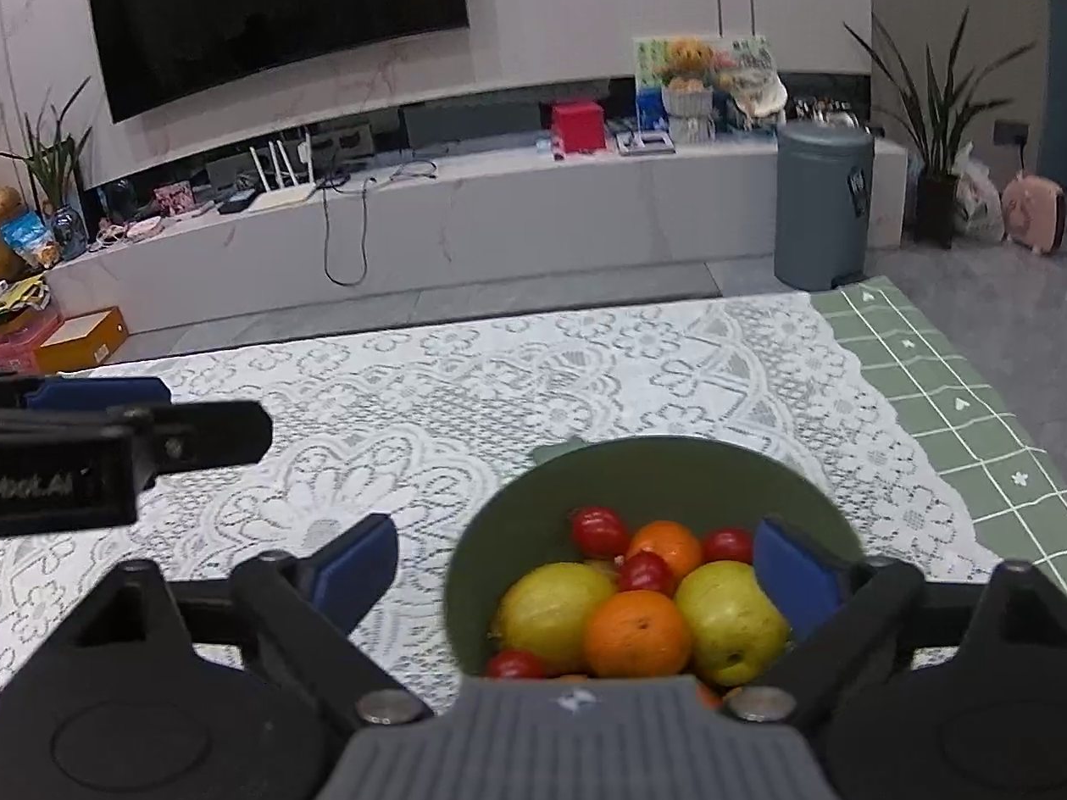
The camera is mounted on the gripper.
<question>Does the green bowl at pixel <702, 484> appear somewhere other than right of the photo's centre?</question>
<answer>no</answer>
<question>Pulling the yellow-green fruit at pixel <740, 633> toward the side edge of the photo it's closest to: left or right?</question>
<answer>right</answer>
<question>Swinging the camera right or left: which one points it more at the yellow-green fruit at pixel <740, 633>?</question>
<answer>right</answer>
